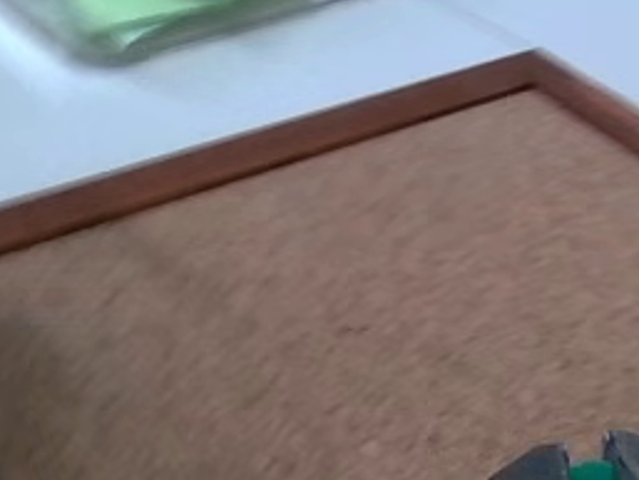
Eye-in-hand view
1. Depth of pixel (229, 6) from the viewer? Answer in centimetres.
38.0cm
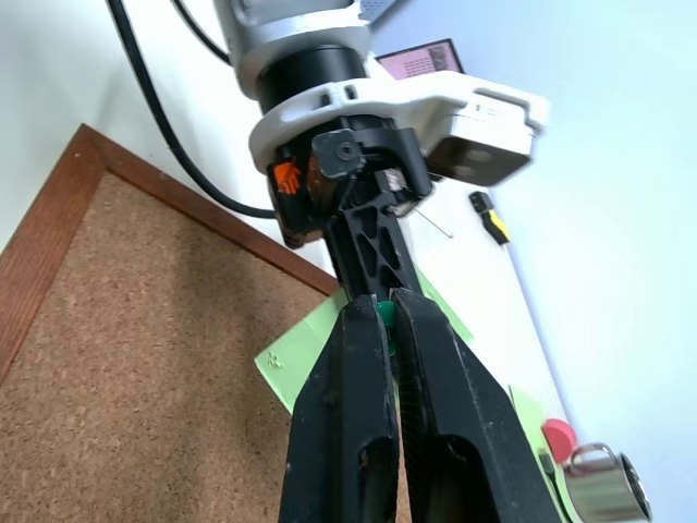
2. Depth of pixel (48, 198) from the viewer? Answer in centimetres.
17.6cm
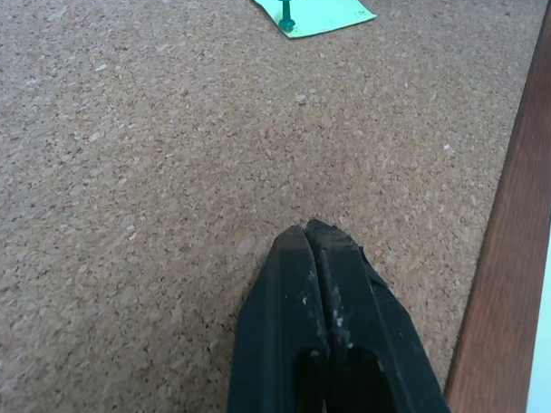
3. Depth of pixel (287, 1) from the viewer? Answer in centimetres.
15.3cm
